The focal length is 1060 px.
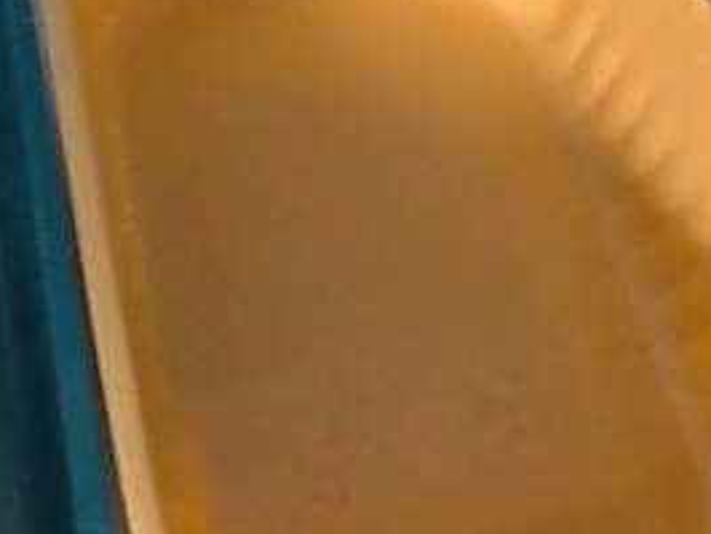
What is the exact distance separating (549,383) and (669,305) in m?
0.040

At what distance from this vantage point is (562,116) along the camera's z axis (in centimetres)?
32.1

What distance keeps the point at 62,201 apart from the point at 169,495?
75 mm

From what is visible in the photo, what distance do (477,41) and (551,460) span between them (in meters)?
0.137

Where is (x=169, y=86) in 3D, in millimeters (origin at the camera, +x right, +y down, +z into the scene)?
(-54, -52, 305)

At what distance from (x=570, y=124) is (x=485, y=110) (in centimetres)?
2.6

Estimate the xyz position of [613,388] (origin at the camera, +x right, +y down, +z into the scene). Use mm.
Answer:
(67, 32, 279)

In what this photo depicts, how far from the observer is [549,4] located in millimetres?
329

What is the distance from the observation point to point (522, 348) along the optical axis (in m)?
0.281

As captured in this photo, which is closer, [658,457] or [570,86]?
[658,457]

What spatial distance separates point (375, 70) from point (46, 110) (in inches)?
4.95

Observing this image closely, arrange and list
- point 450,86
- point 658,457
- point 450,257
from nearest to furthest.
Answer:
point 658,457, point 450,257, point 450,86

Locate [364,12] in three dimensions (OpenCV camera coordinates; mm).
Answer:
(3, -79, 331)

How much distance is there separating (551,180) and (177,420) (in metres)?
0.131

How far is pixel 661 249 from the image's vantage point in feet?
0.952

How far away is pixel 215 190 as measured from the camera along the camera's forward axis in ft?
0.949

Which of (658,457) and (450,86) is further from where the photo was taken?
(450,86)

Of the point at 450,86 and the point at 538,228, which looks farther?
the point at 450,86

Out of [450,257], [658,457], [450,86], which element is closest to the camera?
[658,457]

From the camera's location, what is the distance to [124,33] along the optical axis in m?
0.307

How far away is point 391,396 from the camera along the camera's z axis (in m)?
0.267

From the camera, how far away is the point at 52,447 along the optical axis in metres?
0.234

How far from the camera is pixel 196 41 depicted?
314mm
